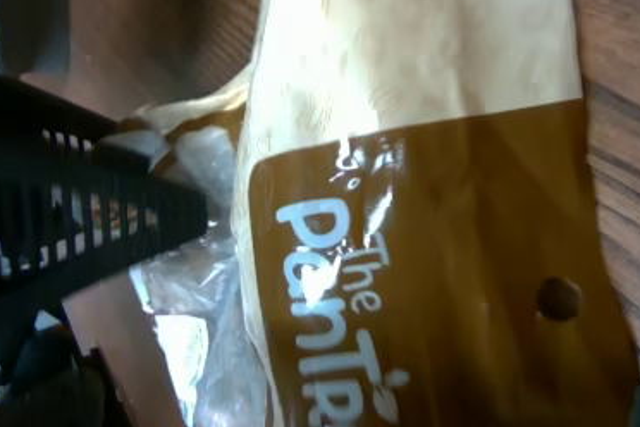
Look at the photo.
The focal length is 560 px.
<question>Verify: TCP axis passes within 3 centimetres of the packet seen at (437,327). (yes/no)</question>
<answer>Yes.</answer>
